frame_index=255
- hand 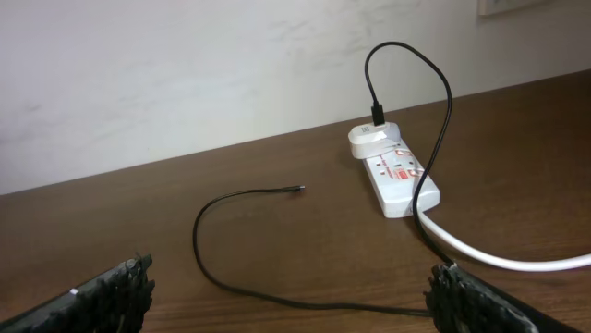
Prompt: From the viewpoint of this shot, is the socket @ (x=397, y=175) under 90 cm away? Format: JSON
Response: {"estimate": true}

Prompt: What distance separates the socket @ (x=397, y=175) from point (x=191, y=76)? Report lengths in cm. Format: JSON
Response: {"estimate_cm": 42.0}

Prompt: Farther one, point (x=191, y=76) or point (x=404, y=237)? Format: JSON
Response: {"estimate": "point (x=191, y=76)"}

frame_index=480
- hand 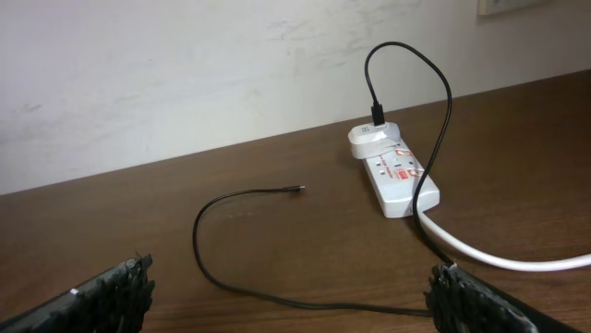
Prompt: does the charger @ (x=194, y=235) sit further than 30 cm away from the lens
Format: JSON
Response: {"estimate": true}

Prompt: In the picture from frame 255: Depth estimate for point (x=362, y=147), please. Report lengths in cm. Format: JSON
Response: {"estimate_cm": 41.4}

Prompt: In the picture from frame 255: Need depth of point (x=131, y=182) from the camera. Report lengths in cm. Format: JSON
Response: {"estimate_cm": 59.8}

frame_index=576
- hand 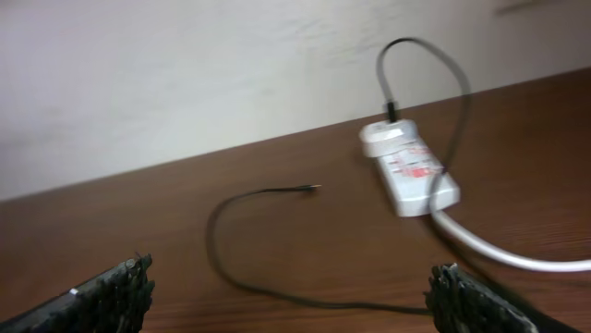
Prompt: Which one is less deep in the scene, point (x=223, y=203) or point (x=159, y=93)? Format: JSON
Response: {"estimate": "point (x=223, y=203)"}

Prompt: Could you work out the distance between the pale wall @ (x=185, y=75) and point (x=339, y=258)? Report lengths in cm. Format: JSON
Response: {"estimate_cm": 45.5}

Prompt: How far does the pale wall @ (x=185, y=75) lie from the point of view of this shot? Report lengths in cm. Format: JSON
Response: {"estimate_cm": 57.4}

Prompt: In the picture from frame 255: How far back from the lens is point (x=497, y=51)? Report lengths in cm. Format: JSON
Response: {"estimate_cm": 54.2}

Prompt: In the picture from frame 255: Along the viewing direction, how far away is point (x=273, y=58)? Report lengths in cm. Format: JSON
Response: {"estimate_cm": 55.3}

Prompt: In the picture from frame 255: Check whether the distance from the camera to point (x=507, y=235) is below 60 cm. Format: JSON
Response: {"estimate": true}

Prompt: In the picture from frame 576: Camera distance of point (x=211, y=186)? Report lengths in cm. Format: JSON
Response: {"estimate_cm": 52.3}

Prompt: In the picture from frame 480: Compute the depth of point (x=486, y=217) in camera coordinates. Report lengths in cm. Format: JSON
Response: {"estimate_cm": 31.2}

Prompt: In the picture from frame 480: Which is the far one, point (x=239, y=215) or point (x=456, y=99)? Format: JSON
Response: {"estimate": "point (x=456, y=99)"}

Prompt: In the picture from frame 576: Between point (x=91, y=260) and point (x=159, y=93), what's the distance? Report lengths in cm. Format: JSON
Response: {"estimate_cm": 32.5}

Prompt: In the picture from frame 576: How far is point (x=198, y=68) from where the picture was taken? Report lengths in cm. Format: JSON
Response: {"estimate_cm": 56.8}

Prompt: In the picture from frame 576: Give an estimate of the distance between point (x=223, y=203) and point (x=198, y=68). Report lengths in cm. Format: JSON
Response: {"estimate_cm": 27.2}

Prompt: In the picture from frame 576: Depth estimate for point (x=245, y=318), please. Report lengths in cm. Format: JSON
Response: {"estimate_cm": 28.0}

